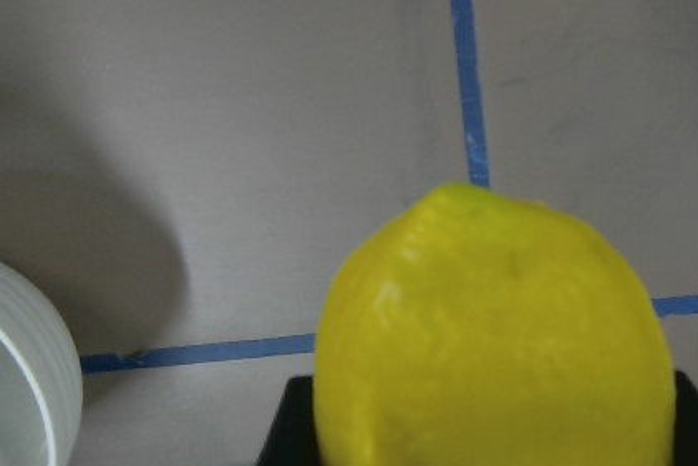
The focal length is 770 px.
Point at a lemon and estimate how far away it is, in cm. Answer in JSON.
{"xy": [496, 377], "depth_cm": 13.1}
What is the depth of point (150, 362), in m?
0.388
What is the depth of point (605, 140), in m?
0.362
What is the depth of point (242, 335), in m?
0.385
